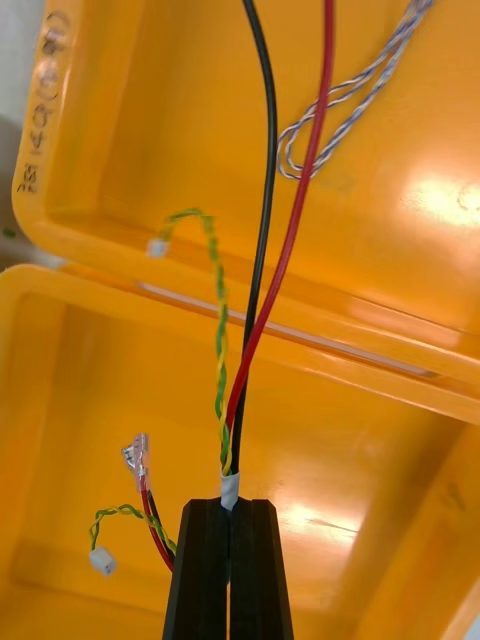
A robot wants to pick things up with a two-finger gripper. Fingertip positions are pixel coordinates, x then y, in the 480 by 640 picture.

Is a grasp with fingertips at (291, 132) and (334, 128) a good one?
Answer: Yes

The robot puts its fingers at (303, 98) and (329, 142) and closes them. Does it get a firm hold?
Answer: No

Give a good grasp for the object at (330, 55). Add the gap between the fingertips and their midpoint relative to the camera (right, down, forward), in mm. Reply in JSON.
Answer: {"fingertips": [[292, 113], [339, 131]], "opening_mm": 28, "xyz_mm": [47, -110, 219]}

